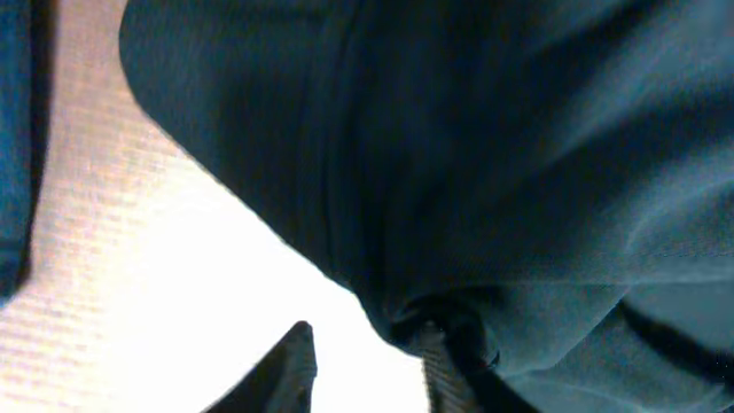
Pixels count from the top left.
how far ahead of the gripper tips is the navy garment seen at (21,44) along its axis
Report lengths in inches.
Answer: 1.5
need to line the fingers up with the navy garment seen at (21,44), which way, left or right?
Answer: left
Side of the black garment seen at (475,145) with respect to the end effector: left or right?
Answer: right
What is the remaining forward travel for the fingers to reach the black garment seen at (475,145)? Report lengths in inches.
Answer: 1.8
